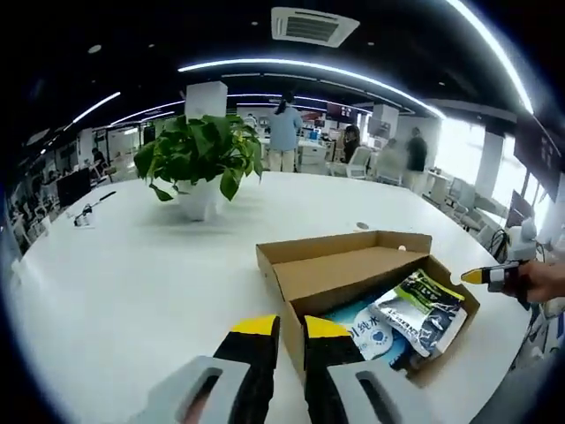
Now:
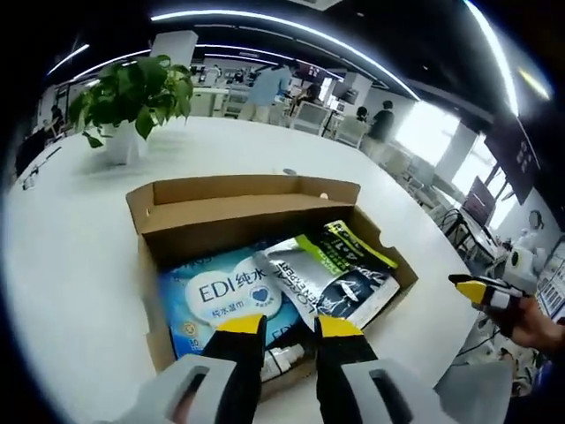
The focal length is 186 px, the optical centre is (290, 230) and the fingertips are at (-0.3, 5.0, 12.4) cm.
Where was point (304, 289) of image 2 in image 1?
[408, 327]
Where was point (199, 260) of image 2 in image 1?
[326, 314]
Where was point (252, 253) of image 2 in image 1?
[365, 305]
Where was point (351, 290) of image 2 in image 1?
[438, 322]
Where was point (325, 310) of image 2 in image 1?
[423, 339]
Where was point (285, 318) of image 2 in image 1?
[396, 350]
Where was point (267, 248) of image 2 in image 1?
[376, 300]
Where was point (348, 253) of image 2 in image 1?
[430, 295]
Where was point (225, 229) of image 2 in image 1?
[345, 289]
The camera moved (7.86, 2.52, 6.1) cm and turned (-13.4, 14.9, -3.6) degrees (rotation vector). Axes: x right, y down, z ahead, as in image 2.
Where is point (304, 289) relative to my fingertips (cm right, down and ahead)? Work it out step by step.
Match in image 1: (408, 327)
Lens distortion: too large to triangulate
Depth by eye ≈ 17.8 cm
Right of the camera ≈ 1.3 cm
Down from the camera ≈ 5.9 cm
From the fingertips = (right, down, depth) - fingertips = (1.3, 5.9, 17.8) - (-0.3, 5.0, 12.4) = (1.6, 0.9, 5.4) cm
Between the fingers? no
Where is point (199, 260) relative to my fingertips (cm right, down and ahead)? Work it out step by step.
Match in image 1: (326, 314)
Lens distortion: too large to triangulate
Depth by eye ≈ 18.6 cm
Right of the camera ≈ -10.1 cm
Down from the camera ≈ 3.3 cm
From the fingertips = (right, down, depth) - fingertips = (-10.1, 3.3, 18.6) - (-0.3, 5.0, 12.4) = (-9.8, -1.7, 6.2) cm
Between the fingers? no
